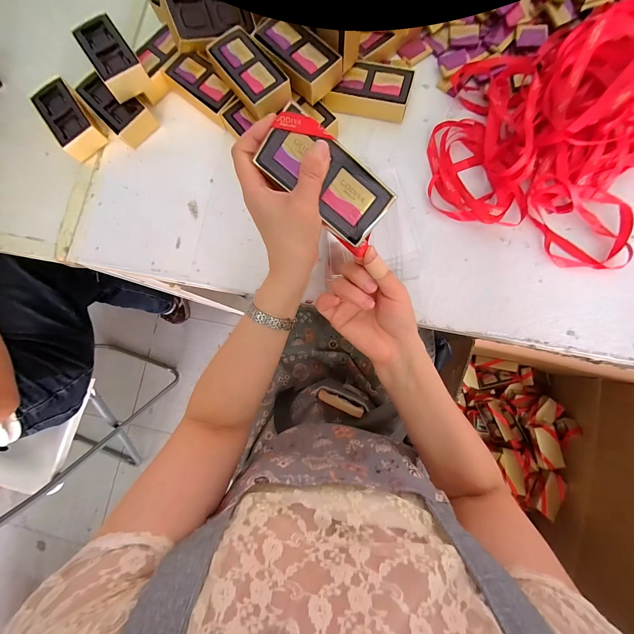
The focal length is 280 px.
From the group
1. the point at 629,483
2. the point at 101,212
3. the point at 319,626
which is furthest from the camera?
the point at 629,483

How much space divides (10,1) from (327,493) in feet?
3.43

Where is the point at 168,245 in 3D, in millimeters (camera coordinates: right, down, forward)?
(-211, -102, 405)

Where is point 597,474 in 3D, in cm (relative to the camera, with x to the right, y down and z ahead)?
(74.1, 41.6, 75.1)

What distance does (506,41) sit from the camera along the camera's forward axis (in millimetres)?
399

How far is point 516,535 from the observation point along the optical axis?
0.28 meters

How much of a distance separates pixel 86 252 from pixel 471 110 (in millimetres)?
586

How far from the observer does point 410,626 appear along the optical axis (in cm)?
15.7

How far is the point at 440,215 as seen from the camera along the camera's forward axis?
381 millimetres

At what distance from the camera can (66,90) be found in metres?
0.43

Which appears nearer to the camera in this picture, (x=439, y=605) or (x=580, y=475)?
(x=439, y=605)

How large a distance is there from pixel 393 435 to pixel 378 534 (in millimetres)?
229

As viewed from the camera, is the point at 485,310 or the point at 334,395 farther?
the point at 334,395

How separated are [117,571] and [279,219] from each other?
0.26 metres

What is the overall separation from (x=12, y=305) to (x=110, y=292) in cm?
22.3

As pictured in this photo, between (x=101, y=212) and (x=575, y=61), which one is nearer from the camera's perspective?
(x=575, y=61)

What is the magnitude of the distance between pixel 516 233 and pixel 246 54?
0.42 metres

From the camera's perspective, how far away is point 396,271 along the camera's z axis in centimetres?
35.8

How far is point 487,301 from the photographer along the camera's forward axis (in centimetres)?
36.1

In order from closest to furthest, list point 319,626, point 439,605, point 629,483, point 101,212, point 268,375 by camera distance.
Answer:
point 319,626, point 439,605, point 268,375, point 101,212, point 629,483

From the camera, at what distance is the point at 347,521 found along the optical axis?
21.6 cm

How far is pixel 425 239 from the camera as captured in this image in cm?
37.5

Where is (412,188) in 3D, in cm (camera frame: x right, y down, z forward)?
(13.1, -17.6, 38.9)
